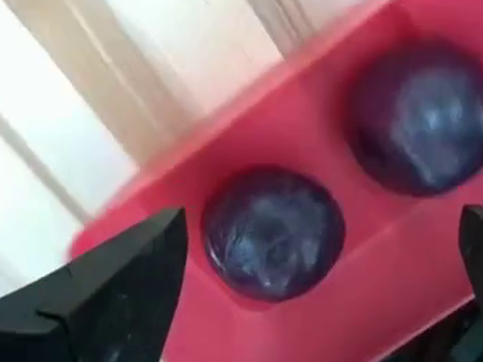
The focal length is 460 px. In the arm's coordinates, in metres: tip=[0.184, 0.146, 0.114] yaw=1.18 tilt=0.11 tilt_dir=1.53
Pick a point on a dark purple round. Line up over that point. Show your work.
Dark purple round: at (271, 223)
Going straight down, the gripper lands at: (278, 107)
Error right in the picture: about -0.008 m
Error up in the picture: about -0.036 m
Picture right, in the arm's axes = (cos(yaw), sin(yaw)) = (cos(1.18), sin(1.18)) = (0.381, 0.925)
Picture up, in the arm's axes = (-sin(yaw), cos(yaw)) = (-0.925, 0.381)
Move = error right * picture right + error up * picture up = -0.008 * (0.381, 0.925) + (-0.036) * (-0.925, 0.381) = (0.030, -0.021) m
Target = tip + move = (0.184, 0.146) + (0.030, -0.021) = (0.214, 0.125) m
Distance to move = sqrt(0.030^2 + (-0.021)^2) = 0.037 m
Already lined up (within 0.02 m)? 0.037 >= 0.02, so no
